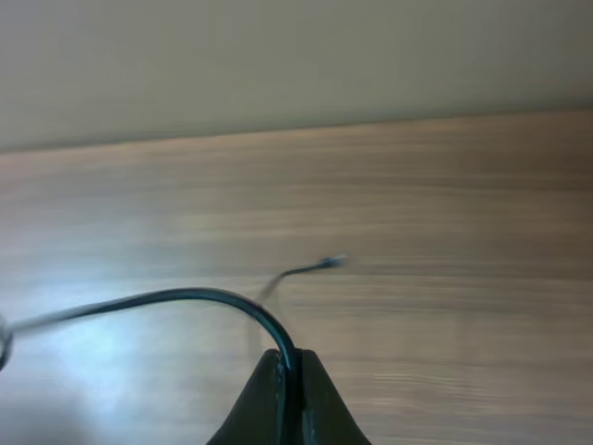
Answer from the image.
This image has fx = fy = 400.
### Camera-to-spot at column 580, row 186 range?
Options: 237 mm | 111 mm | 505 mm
505 mm

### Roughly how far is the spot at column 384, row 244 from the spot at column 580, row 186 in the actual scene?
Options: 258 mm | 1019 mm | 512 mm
258 mm

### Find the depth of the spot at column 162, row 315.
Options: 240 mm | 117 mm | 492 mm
492 mm

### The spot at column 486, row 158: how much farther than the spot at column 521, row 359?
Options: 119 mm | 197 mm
119 mm

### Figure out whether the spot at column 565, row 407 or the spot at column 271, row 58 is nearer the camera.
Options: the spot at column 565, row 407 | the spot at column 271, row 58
the spot at column 565, row 407

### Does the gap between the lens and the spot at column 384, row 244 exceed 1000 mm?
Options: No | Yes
No

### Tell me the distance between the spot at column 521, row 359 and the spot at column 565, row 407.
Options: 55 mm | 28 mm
55 mm

